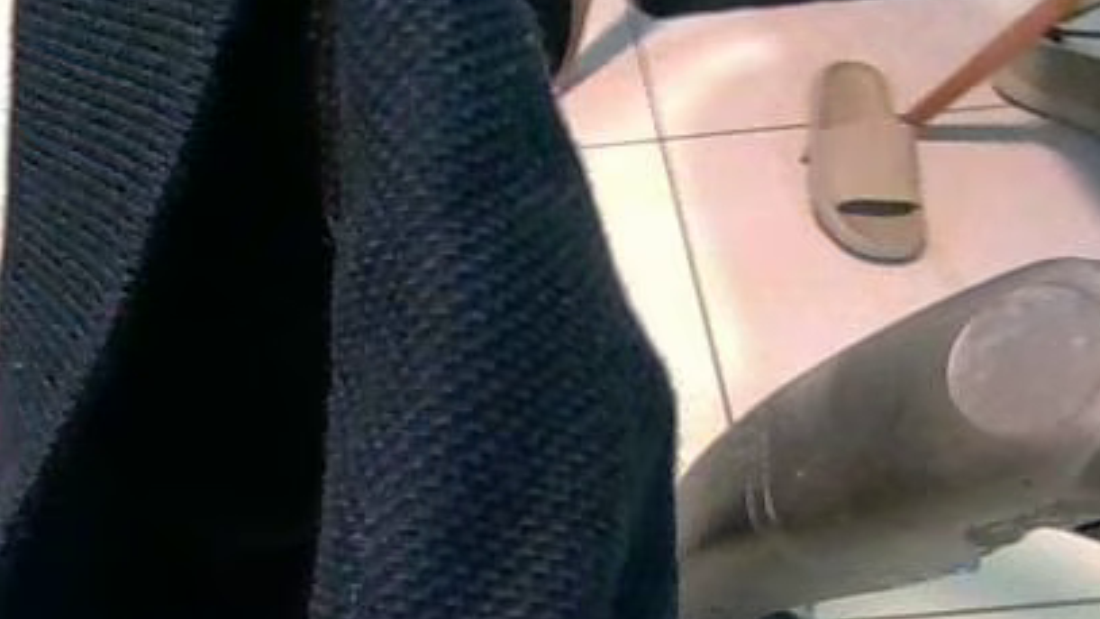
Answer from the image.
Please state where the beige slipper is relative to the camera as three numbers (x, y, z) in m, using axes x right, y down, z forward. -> 0.439, -0.235, 1.097
